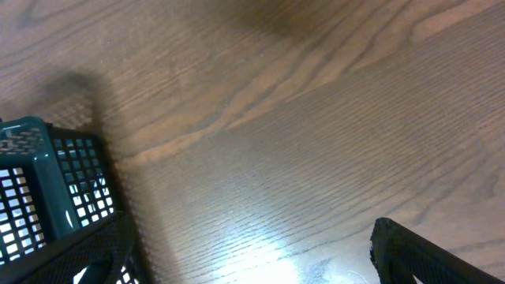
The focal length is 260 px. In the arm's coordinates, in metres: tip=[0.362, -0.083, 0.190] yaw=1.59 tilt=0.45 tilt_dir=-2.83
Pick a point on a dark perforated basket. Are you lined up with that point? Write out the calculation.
Dark perforated basket: at (67, 160)
Going straight down, the gripper lands at: (274, 171)
Gap right in the image ≈ -0.206 m
Gap up in the image ≈ 0.014 m
Image right, in the arm's axes = (cos(yaw), sin(yaw)) = (cos(1.59), sin(1.59)) = (-0.019, 1.000)
Image up, in the arm's axes = (-sin(yaw), cos(yaw)) = (-1.000, -0.019)
Move = gap right × image right + gap up × image up = -0.206 × (-0.019, 1.000) + 0.014 × (-1.000, -0.019) = (-0.010, -0.206) m
Target = tip + move = (0.362, -0.083) + (-0.010, -0.206) = (0.352, -0.289) m
Length of the move = √((-0.010)² + (-0.206)²) = 0.206 m
Lined up (within 0.02 m)? 0.206 ≥ 0.02, so no
